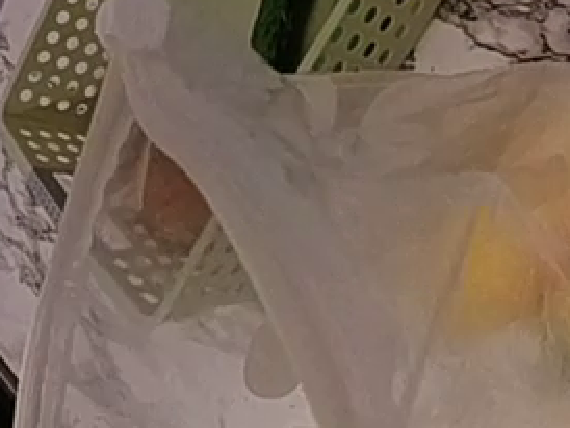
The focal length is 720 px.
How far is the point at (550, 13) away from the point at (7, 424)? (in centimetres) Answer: About 51.5 cm.
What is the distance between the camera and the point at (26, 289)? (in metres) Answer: Looks like 0.564 m.
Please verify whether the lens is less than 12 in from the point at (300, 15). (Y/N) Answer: N
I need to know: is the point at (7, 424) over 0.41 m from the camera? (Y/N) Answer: Y
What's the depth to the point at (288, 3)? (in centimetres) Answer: Estimated at 38.8 cm.
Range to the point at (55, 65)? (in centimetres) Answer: It's about 45.3 cm away.
